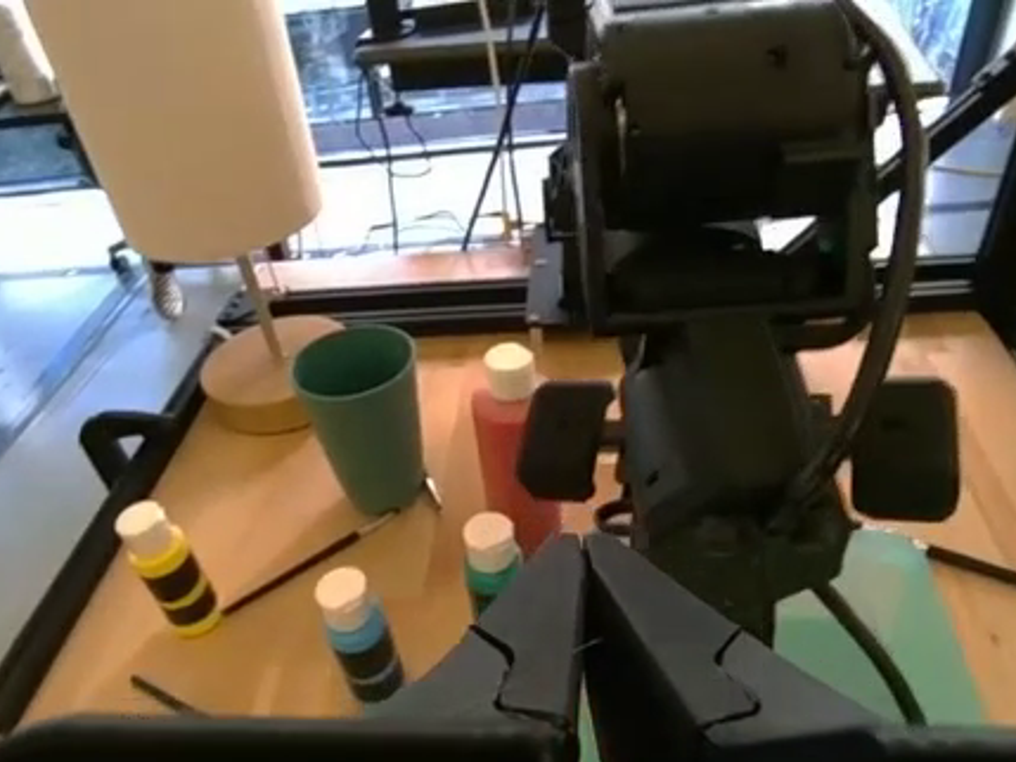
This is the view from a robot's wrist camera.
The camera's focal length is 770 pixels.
gripper aperture needed for the green cup at (358,365)?
A: 3.7 cm B: 1.9 cm C: 13.1 cm D: 6.9 cm
=> D
What's the real length of the green cup at (358,365), longest dimension?
A: 4.1 cm B: 13.5 cm C: 9.1 cm D: 6.1 cm
=> B
Quick one: depth of the yellow striped bottle at (157,547)?
A: 93.0 cm B: 22.4 cm C: 45.6 cm D: 189.7 cm
=> C
the depth at the white cylinder at (174,69)?
A: 47.3 cm B: 160.2 cm C: 87.1 cm
=> A
